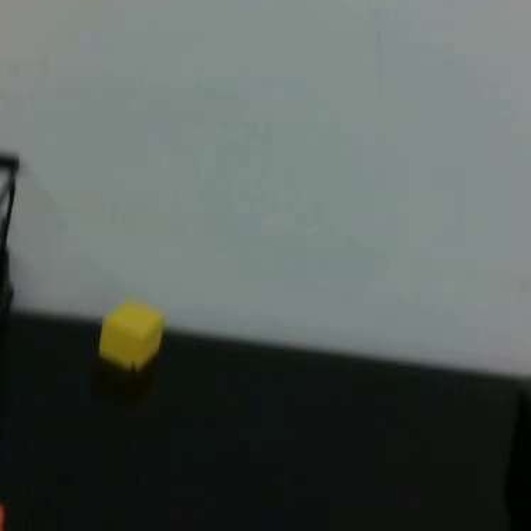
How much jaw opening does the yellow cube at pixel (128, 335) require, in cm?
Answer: About 5 cm
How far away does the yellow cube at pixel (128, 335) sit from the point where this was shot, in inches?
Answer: About 26 in
